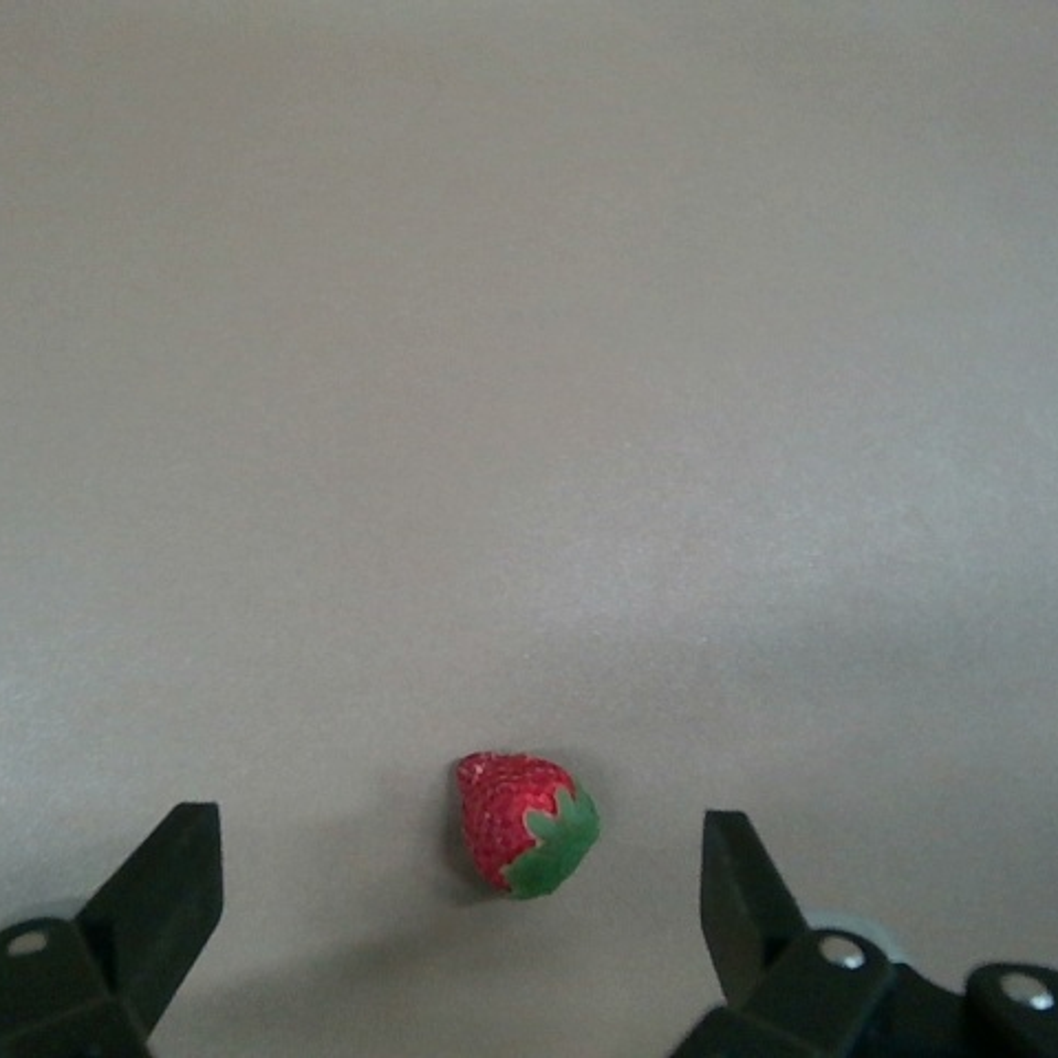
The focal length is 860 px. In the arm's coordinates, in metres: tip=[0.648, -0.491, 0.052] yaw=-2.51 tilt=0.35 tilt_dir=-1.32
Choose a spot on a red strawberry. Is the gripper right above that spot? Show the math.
Red strawberry: pixel (532, 825)
Where the gripper would land: (448, 833)
Offset right in the picture: about 0.017 m
Offset up in the picture: about 0.004 m
Picture right, in the arm's axes = (cos(yaw), sin(yaw)) = (cos(-2.51), sin(-2.51)) = (-0.807, -0.590)
Picture up, in the arm's axes = (-sin(yaw), cos(yaw)) = (0.590, -0.807)
Move = offset right * picture right + offset up * picture up = 0.017 * (-0.807, -0.590) + 0.004 * (0.590, -0.807) = (-0.011, -0.013) m
Goal = tip + move = (0.648, -0.491) + (-0.011, -0.013) = (0.637, -0.504) m
Distance to move = sqrt((-0.011)^2 + (-0.013)^2) = 0.017 m
Lined up (within 0.02 m)? 0.017 < 0.02, so yes
